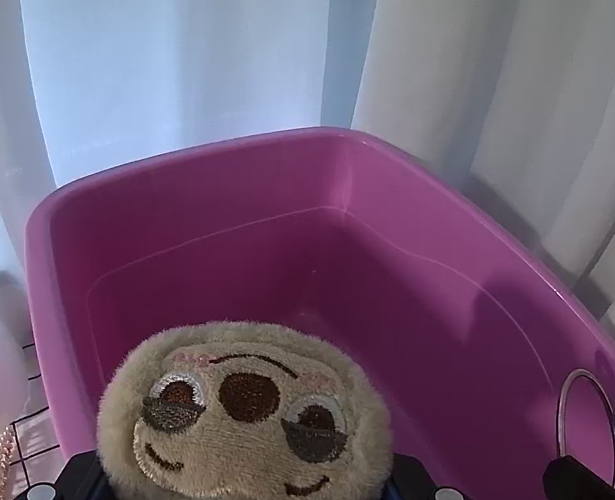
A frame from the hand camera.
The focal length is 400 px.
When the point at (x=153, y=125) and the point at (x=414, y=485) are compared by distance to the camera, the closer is the point at (x=414, y=485).
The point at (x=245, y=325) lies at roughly 9.9 centimeters from the camera.
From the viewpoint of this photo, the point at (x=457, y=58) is 24.5 centimeters away.
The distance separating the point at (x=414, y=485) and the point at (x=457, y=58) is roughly 26.8 centimeters.
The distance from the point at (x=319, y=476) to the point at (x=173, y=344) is 4.6 centimeters.
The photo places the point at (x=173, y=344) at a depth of 8.9 centimeters.
